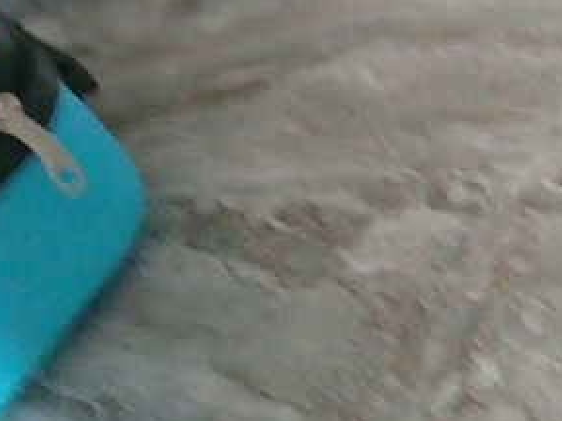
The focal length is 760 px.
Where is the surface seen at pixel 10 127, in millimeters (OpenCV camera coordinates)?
(-97, -30, 299)

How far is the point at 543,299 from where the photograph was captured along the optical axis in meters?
0.274

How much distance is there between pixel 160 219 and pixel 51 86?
0.094 m

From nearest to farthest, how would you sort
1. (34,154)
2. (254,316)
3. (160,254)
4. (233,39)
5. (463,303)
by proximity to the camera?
1. (463,303)
2. (34,154)
3. (254,316)
4. (160,254)
5. (233,39)

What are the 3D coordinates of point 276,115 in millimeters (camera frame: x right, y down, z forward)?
(-1, -48, 398)

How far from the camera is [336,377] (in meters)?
0.298

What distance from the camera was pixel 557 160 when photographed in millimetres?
304

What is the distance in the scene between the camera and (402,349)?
0.953 ft

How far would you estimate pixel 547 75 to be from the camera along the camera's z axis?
13.06 inches

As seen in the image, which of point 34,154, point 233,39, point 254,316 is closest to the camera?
point 34,154

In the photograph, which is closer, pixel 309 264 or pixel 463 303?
pixel 463 303

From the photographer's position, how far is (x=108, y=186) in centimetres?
35.0

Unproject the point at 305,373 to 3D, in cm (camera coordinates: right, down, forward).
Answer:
(1.0, 6.5, 30.6)

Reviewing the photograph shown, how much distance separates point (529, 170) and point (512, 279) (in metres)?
0.052

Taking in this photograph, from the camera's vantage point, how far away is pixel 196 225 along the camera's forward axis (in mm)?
380

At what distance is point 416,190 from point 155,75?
20.1 cm

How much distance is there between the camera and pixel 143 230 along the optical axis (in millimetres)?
395

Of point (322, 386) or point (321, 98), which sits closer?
point (322, 386)

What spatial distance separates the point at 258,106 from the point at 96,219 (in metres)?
0.109

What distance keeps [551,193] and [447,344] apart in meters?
0.075

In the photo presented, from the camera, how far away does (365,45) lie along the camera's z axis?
1.307 feet

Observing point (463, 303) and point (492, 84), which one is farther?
point (492, 84)

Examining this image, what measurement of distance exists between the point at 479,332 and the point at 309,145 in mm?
138
